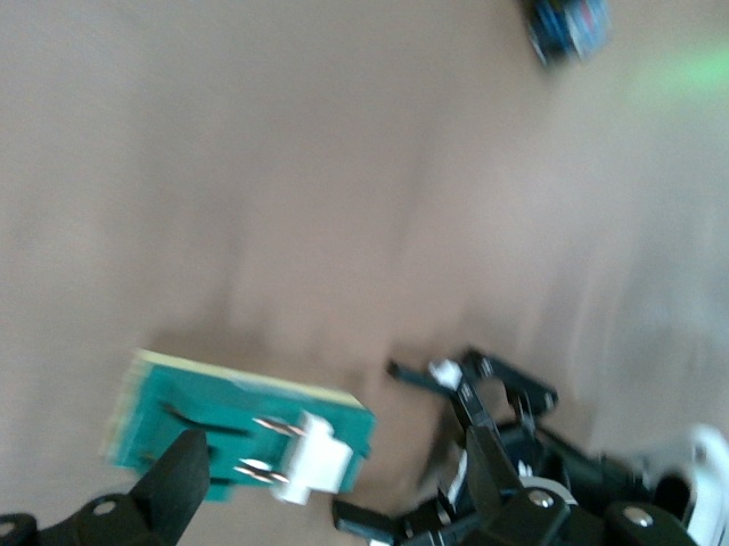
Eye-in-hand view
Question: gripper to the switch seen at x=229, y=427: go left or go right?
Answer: left

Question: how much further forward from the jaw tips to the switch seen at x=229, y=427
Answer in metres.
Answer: 0.014m

